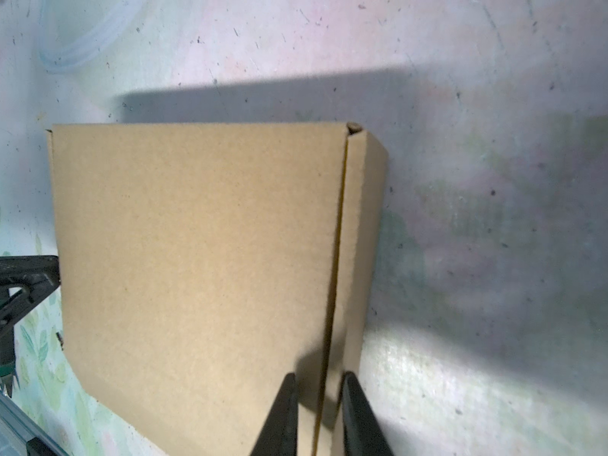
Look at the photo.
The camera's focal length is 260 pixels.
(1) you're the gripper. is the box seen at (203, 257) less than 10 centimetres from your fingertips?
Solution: yes
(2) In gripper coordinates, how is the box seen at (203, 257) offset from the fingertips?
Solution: left 4.8 centimetres / up 3.0 centimetres / forward 3.5 centimetres
